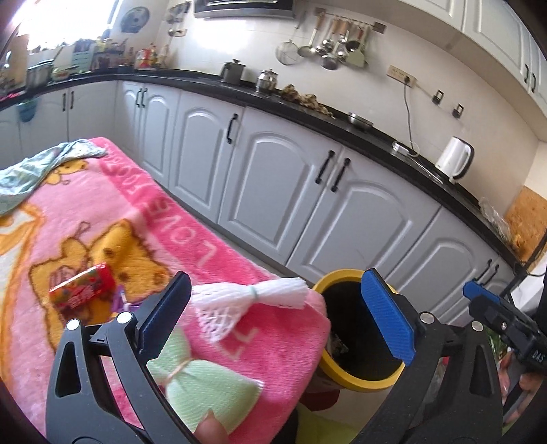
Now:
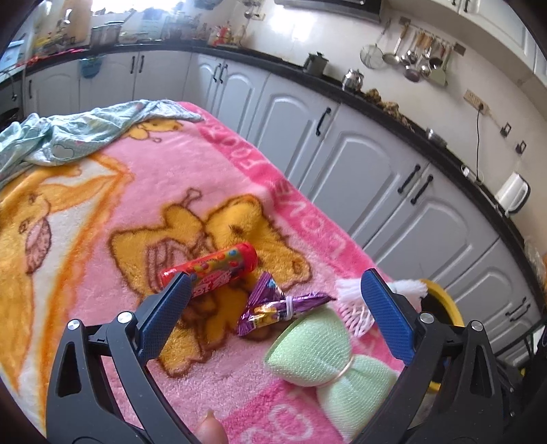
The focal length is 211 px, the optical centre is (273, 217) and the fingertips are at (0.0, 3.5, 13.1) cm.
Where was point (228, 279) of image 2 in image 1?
[92, 293]
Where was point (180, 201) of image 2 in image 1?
[74, 234]
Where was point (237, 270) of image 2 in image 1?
[96, 284]
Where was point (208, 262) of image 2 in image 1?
[75, 280]
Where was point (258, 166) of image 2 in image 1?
[140, 190]
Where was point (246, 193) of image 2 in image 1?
[123, 217]
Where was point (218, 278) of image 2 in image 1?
[83, 292]
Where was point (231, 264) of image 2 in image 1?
[90, 280]
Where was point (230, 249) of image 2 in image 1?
[92, 269]
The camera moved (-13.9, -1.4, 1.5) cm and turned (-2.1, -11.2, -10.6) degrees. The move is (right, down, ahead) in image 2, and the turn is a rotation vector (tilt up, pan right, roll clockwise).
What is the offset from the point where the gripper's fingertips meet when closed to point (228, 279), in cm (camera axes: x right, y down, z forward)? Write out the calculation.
Match in image 1: (92, 293)
Lens distortion: too large to triangulate
Estimated depth ≈ 18.5 cm
Right of the camera ≈ -4.1 cm
Down from the camera ≈ 5.8 cm
From the fingertips = (right, down, depth) - fingertips = (-4.1, 5.8, 18.5) - (0.0, 3.5, 13.1) = (-4.1, 2.3, 5.4) cm
Is that point where the fingertips would close? no
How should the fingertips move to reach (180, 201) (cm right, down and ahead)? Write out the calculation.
Match in image 1: (74, 234)
Lens distortion: too large to triangulate
Estimated depth ≈ 25.5 cm
Right of the camera ≈ -12.0 cm
Down from the camera ≈ -2.1 cm
From the fingertips = (right, down, depth) - fingertips = (-12.0, -2.1, 25.5) - (0.0, 3.5, 13.1) = (-12.0, -5.6, 12.4) cm
Is that point where the fingertips would close? no
